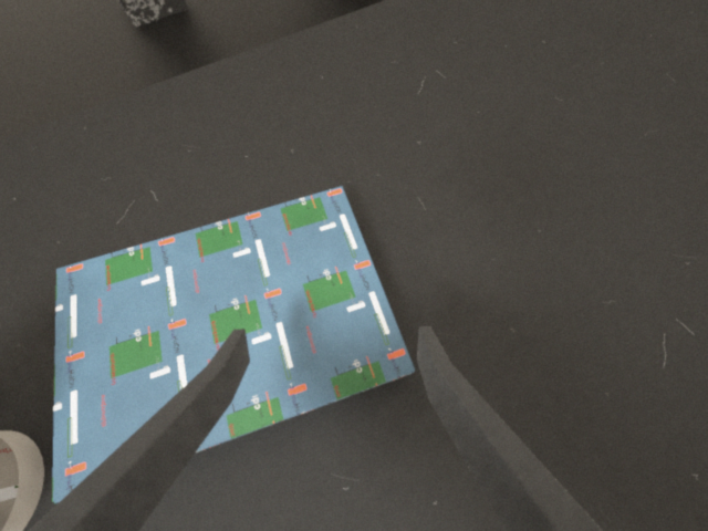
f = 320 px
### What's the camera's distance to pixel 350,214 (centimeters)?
21.9

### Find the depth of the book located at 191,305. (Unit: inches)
7.7

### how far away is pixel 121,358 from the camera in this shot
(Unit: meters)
0.184

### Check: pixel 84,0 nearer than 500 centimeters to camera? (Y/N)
Y.

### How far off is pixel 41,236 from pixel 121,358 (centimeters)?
14.2

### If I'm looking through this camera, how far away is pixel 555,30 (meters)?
0.328

